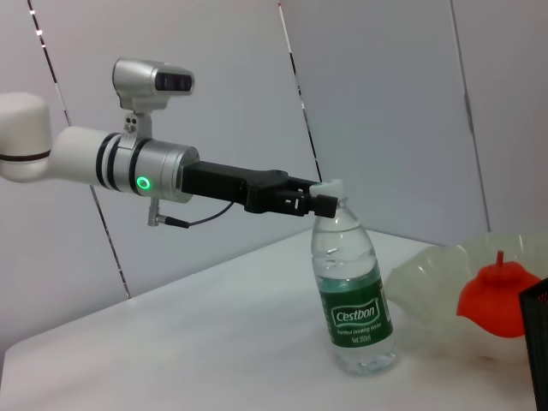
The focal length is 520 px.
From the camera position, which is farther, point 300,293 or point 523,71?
point 300,293

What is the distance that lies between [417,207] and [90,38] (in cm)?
56.4

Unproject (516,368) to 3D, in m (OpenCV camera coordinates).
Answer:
(0.197, 0.135, 0.435)

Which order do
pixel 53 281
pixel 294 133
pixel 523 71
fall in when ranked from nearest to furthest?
1. pixel 523 71
2. pixel 53 281
3. pixel 294 133

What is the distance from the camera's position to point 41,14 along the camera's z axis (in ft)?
2.564

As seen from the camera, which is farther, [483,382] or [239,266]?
[239,266]

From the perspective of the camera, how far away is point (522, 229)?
0.606 meters

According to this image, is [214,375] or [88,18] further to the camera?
[88,18]

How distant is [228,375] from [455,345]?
0.753ft

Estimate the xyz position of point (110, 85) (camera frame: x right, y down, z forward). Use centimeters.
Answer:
(-26.9, -19.4, 83.1)

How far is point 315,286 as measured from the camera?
2.372ft

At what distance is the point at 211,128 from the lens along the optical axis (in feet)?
2.973

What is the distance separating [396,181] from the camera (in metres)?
0.793

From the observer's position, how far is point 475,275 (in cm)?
56.8

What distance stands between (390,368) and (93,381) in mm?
346

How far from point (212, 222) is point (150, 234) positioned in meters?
0.111

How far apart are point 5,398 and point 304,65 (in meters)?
0.674

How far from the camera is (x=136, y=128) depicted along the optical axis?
1.559 ft

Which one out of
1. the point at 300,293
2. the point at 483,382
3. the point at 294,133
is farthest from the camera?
the point at 294,133

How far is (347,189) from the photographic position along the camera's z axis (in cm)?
93.4

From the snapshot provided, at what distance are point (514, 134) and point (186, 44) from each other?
0.544m

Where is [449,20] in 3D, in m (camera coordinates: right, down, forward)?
(0.194, -0.212, 0.597)

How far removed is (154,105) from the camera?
1.583 ft
